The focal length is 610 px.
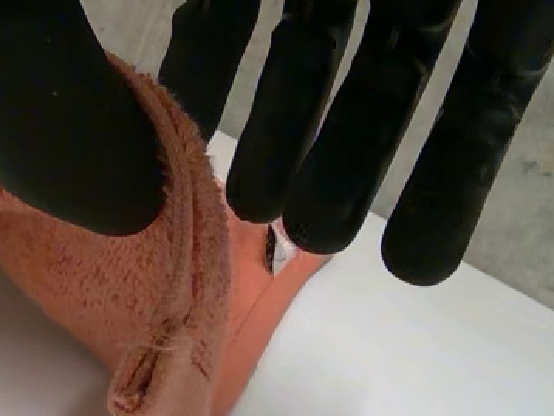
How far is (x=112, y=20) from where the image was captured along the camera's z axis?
2.201 ft

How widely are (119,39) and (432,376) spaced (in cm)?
50.3

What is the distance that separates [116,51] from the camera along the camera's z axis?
0.68 metres

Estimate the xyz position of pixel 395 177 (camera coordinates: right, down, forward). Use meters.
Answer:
(0.117, -0.029, 0.622)

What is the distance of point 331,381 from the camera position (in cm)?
29.2

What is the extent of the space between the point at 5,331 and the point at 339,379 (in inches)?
6.27

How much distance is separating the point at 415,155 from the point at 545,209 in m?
0.13

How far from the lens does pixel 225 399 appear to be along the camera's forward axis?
24.0 centimetres

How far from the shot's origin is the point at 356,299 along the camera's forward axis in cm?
40.5

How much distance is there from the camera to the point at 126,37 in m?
0.67

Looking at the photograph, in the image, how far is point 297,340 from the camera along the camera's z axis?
317mm

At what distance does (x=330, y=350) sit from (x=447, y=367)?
90 millimetres

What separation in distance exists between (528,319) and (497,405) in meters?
0.21

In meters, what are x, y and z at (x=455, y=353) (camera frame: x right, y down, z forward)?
(0.115, 0.094, 0.393)

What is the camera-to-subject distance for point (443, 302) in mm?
476

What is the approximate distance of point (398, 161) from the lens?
618 millimetres

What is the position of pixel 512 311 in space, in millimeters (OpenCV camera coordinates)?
(207, 92, 543)
